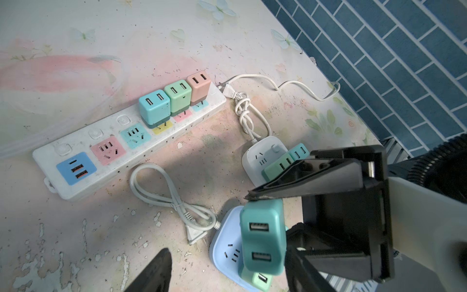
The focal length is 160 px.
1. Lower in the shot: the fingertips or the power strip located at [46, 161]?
The fingertips
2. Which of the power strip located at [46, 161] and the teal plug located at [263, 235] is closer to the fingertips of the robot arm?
The teal plug
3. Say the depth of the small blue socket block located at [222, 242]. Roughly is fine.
25 cm
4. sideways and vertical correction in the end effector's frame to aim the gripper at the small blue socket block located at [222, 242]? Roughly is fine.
Left 1 cm, down 13 cm
